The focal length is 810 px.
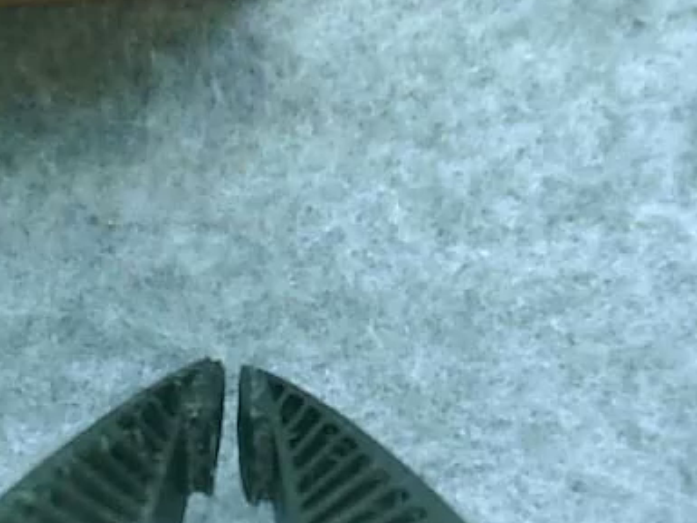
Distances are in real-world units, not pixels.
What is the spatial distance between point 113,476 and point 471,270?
6.8 cm

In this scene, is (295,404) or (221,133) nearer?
(295,404)

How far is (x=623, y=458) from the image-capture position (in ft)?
0.45

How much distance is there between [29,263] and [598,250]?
9.6 centimetres

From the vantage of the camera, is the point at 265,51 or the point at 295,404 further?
the point at 265,51

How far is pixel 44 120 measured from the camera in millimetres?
140

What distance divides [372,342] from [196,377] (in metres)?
0.03

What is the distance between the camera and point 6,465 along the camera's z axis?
0.13 m

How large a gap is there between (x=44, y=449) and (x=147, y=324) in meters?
0.03

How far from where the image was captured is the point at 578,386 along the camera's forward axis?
0.14 metres

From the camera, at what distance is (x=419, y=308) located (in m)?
0.14

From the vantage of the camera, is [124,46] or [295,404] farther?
[124,46]

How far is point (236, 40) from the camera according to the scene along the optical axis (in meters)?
0.14

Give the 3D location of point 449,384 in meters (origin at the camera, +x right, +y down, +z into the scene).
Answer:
(0.017, 0.020, 0.137)

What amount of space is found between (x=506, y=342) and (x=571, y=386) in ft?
0.04

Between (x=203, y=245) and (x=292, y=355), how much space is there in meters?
0.02

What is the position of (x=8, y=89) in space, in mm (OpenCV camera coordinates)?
(-60, -30, 140)

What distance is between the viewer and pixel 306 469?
4.13 inches

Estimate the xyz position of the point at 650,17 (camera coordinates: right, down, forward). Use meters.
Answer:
(0.052, -0.042, 0.145)

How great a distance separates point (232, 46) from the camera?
0.14m

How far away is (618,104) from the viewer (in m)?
0.14
